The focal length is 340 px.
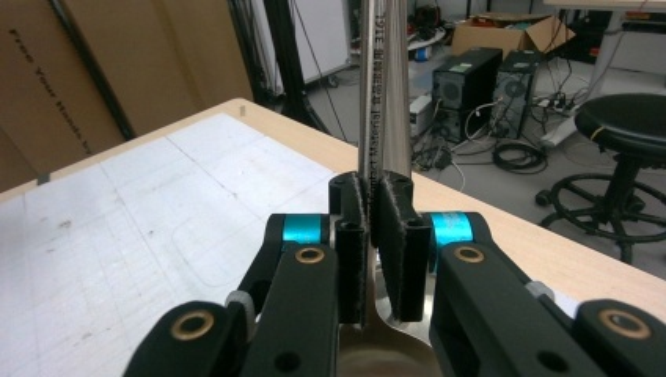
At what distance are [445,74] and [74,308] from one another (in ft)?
5.363

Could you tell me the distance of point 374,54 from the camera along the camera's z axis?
9.2 cm

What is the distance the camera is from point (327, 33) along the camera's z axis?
2.478m

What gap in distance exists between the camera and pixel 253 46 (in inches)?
83.29

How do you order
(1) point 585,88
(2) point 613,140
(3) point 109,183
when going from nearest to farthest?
1. (3) point 109,183
2. (2) point 613,140
3. (1) point 585,88

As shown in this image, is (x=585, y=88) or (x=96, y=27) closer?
(x=96, y=27)

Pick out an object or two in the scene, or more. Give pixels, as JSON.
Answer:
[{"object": "ladle shaft", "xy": [384, 95]}]

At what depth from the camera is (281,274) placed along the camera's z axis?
2.46 inches

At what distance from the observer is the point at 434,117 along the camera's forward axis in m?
1.765

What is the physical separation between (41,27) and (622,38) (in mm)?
2458

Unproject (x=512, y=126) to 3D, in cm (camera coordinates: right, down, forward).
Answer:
(88.4, -30.2, 166.9)

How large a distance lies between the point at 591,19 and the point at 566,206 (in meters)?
1.917

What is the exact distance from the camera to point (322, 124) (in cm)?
180.6

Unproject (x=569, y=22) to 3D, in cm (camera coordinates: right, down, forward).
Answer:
(176.5, -123.3, 252.7)

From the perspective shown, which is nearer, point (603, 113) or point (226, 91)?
point (603, 113)

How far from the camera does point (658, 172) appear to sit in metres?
1.381

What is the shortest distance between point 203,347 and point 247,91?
7.650 ft

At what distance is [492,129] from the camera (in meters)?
1.701
